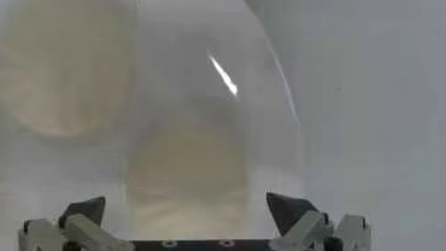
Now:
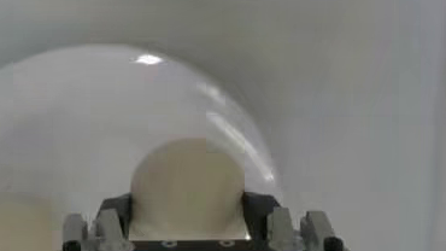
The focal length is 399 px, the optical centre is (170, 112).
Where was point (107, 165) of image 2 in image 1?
[53, 76]
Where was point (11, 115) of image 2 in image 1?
out of view
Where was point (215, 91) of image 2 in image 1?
out of view
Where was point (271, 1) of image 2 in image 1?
out of view
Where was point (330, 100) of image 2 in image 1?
out of view
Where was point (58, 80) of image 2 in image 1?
out of view
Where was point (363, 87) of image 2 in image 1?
out of view
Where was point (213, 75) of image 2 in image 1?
out of view
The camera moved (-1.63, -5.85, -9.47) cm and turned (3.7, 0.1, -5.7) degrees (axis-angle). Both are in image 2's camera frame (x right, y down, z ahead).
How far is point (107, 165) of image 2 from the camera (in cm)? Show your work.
In image 1: (53, 76)
Lens distortion: small
With the camera's turn undone = (53, 76) rotated by (-3.7, -0.1, 5.7) degrees = (56, 90)
Shift in y = 90 − 165 = -75 px
Pixels from centre = 90 − 112 = -22 px
Depth = (focal length × move down − pixels from centre × move ahead) / shift = (399 × (-5.85) − (-22) × (-9.47)) / (-75) = (-2334.15 − 208.34) / (-75) = -2542.49 / (-75) = 33.9 cm
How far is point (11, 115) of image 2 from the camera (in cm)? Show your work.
In image 1: out of view, so can't triangulate
Depth by eye ≈ 30.6 cm
